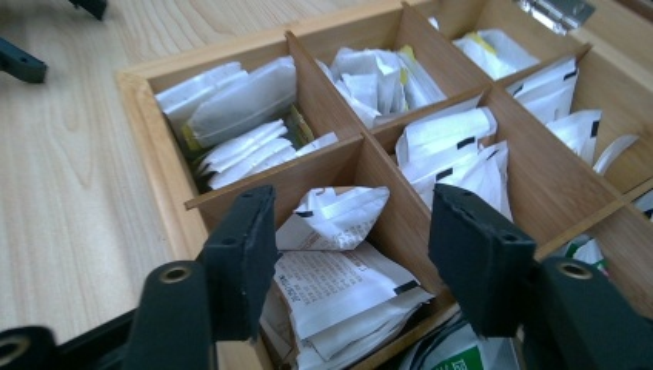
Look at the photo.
Edge to edge, the crumpled sachet spans 35 mm.
The crumpled sachet has a depth from the camera of 131 mm.
